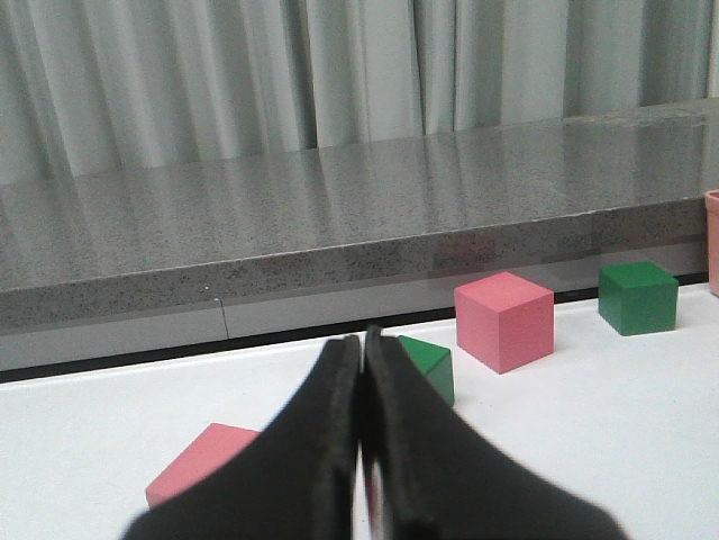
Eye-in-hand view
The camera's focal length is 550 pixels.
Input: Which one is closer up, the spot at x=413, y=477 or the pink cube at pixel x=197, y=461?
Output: Of the two, the spot at x=413, y=477 and the pink cube at pixel x=197, y=461, the one nearest the camera is the spot at x=413, y=477.
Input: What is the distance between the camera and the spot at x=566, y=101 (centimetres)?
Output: From where the picture was taken, the spot at x=566, y=101 is about 106.1cm away.
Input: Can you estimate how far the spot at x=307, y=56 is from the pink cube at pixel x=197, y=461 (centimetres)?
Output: The spot at x=307, y=56 lies at a distance from the pink cube at pixel x=197, y=461 of about 80.8cm.
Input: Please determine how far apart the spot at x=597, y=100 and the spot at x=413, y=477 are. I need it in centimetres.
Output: From the spot at x=597, y=100 to the spot at x=413, y=477 it is 115.5cm.
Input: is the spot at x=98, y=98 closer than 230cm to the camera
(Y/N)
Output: Y
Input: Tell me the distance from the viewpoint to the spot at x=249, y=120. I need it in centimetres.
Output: The range from the camera to the spot at x=249, y=120 is 100.9cm.
